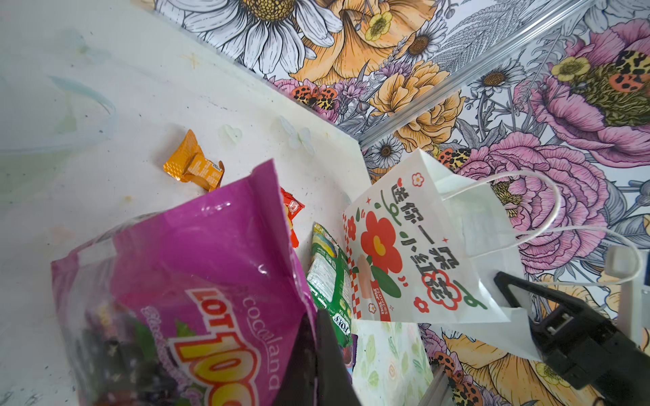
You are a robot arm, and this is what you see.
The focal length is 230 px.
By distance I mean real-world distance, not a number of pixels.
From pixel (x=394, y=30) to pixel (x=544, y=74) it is 41.7 centimetres.
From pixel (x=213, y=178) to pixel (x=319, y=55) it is 40.3 centimetres.
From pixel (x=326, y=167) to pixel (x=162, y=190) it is 38.5 centimetres.
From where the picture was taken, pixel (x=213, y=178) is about 31.3 centimetres away.
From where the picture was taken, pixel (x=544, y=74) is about 59.0 centimetres away.
